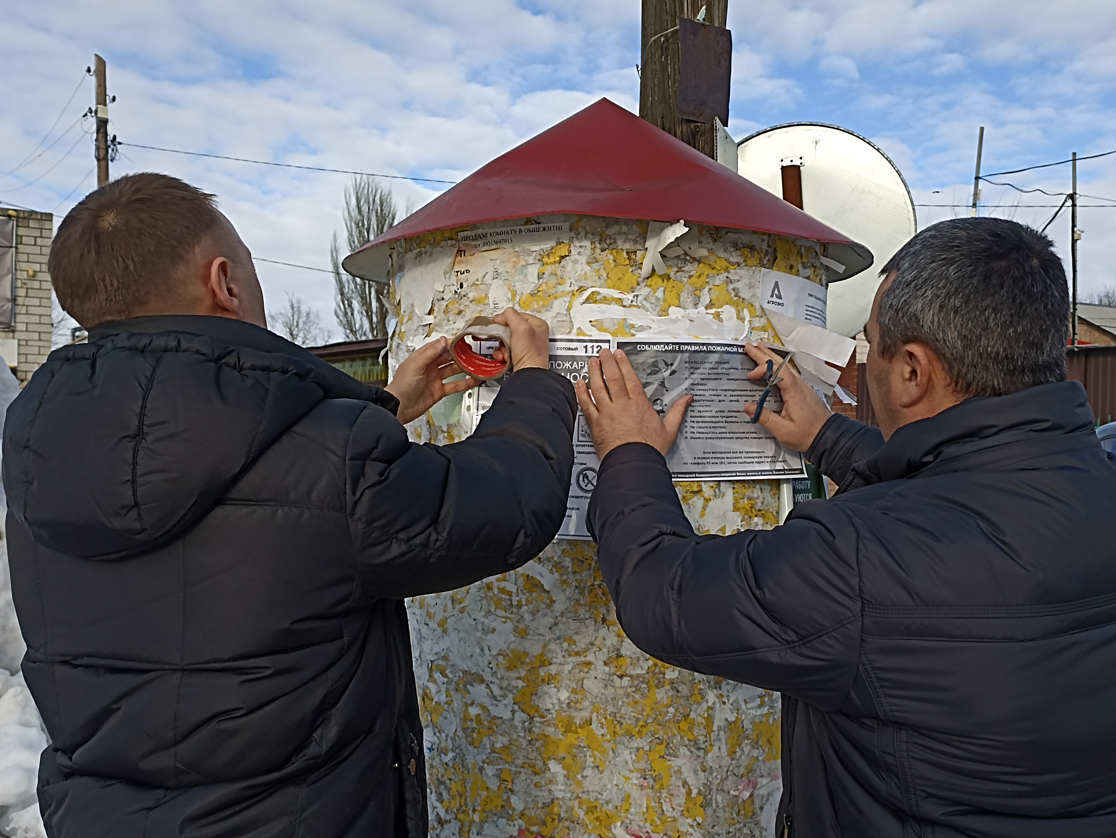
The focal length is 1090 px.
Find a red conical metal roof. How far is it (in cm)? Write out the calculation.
Position in the image: (612, 189)
Endpoints: (357, 251), (871, 256)
Span in the image = sqrt((871 - 357)^2 + (256 - 251)^2) = 514 px
Real span ≈ 77.6 cm
Distance = focal length * real span / span in the image = 1090 * 77.6 / 514 = 164.6 cm
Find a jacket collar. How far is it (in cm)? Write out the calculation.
Position in the image: (983, 432)
Endpoints: (854, 468), (1088, 405)
Span in the image = sqrt((1088 - 854)^2 + (468 - 405)^2) = 242 px
Real span ≈ 27.7 cm
Distance = focal length * real span / span in the image = 1090 * 27.7 / 242 = 124.8 cm
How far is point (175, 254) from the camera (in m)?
1.332
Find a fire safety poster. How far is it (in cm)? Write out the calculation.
Position in the image: (583, 442)
Endpoints: (551, 339), (587, 538)
Span in the image = sqrt((587 - 551)^2 + (538 - 339)^2) = 202 px
Real span ≈ 29.7 cm
Distance = focal length * real span / span in the image = 1090 * 29.7 / 202 = 160.3 cm
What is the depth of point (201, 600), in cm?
123.0
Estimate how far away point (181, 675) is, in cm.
123.6
